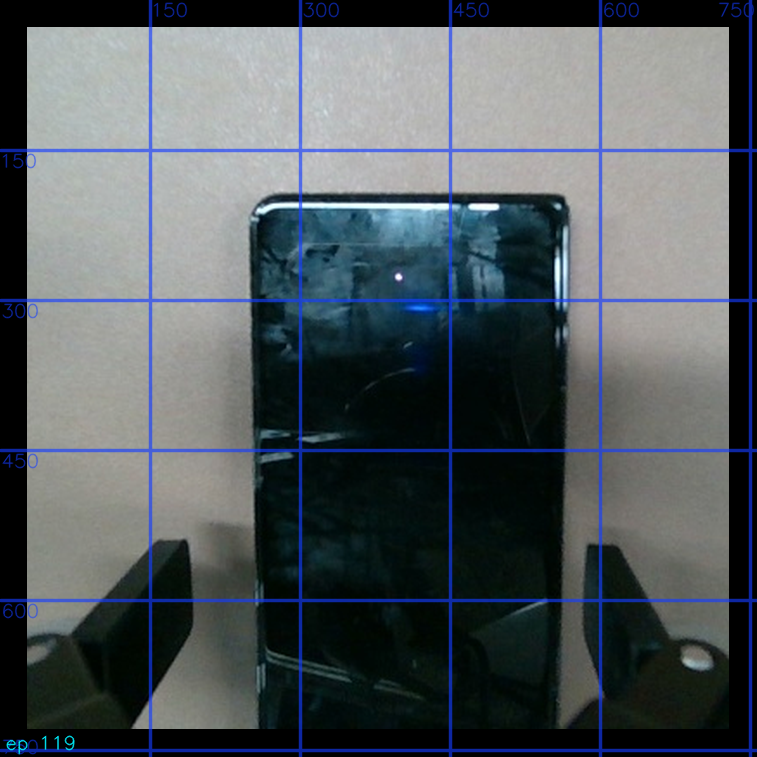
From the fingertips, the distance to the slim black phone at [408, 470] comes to 26 mm.
